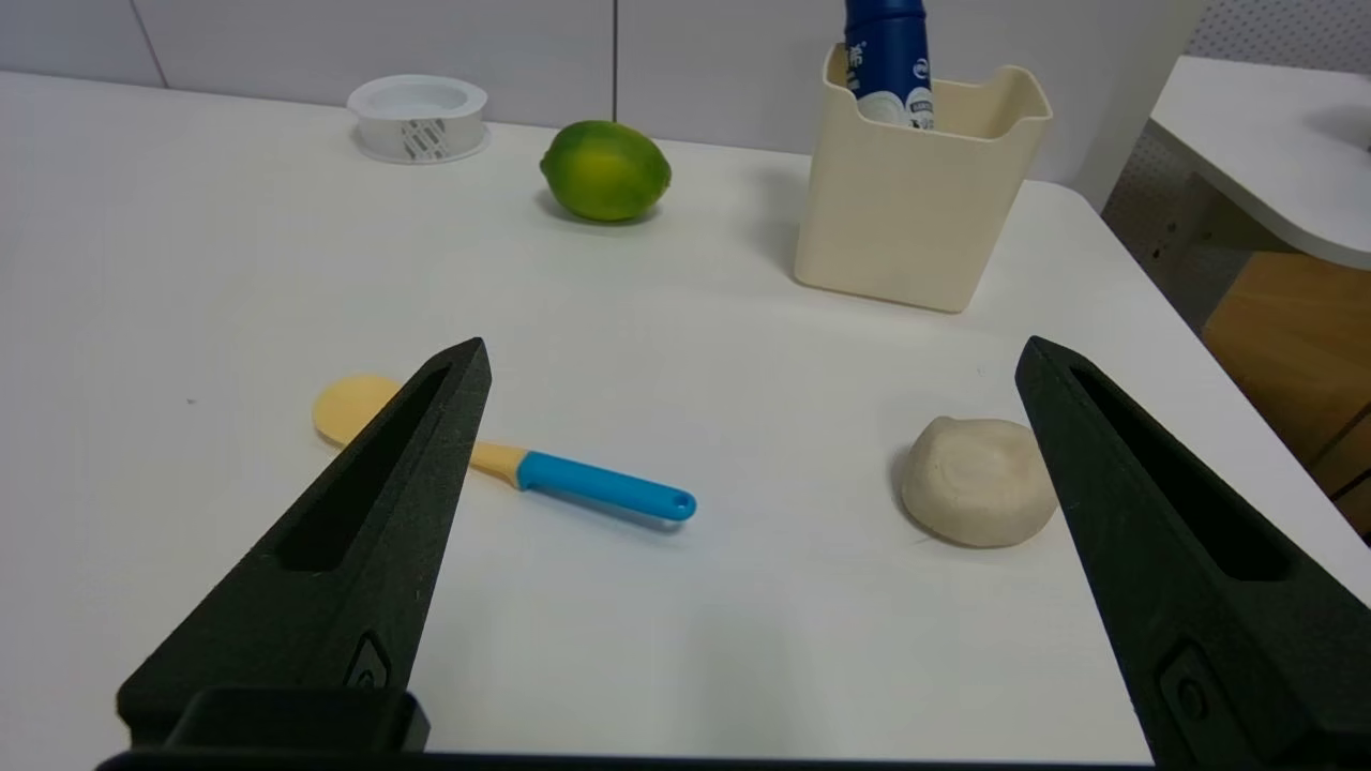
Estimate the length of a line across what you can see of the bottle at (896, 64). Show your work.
Real size ≈ 4.3 cm
Opposite edges: (849, 66), (928, 63)
Size in the image = √((928 - 849)² + (66 - 63)²) = 79 px
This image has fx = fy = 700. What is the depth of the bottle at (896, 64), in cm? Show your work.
Distance from the camera = focal length × real size / size in the image = 700 × 4.3 / 79 = 38.1 cm
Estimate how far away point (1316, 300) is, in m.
1.839
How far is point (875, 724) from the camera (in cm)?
23.4
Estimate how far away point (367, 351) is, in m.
0.361
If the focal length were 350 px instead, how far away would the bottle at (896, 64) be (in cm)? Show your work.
Distance from the camera = focal length × real size / size in the image = 350 × 4.3 / 79 = 19.1 cm
